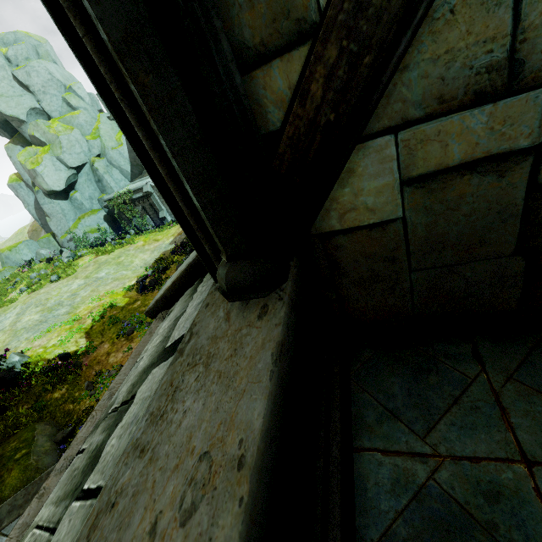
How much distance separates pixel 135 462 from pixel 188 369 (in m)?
0.40

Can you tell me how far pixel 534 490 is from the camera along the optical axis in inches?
44.3

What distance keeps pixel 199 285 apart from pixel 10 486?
987 centimetres

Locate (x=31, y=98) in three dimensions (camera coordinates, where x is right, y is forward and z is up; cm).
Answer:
(-2159, 2445, 1555)

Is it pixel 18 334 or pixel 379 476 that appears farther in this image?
pixel 18 334

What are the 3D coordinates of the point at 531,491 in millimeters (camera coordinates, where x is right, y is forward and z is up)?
(1083, 1127, -917)

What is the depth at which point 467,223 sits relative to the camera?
1400 millimetres

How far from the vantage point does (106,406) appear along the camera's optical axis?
2639mm

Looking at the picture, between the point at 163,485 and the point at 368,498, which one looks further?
the point at 368,498

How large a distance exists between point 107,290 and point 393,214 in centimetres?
1896

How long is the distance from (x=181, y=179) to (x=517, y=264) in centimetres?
182

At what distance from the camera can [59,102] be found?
997 inches

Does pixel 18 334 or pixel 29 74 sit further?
pixel 29 74

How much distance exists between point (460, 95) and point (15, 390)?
15.2 m

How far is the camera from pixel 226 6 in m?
1.02

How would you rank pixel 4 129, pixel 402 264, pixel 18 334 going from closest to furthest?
pixel 402 264 < pixel 18 334 < pixel 4 129

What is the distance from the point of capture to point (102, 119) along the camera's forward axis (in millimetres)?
26625

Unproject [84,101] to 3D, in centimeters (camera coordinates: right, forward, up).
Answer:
(-1787, 2594, 1625)

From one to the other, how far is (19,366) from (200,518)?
15166 millimetres

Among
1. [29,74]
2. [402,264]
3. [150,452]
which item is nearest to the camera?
[150,452]

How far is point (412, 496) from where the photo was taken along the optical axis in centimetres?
124

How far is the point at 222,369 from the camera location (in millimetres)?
1193

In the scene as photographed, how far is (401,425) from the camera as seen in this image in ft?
4.84
